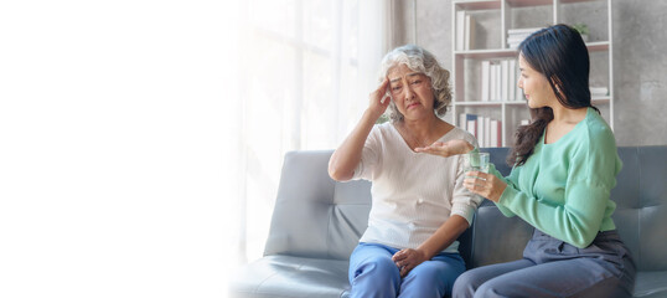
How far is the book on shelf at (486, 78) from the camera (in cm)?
459.0
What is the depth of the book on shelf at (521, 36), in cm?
439.8
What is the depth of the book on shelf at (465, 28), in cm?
459.0
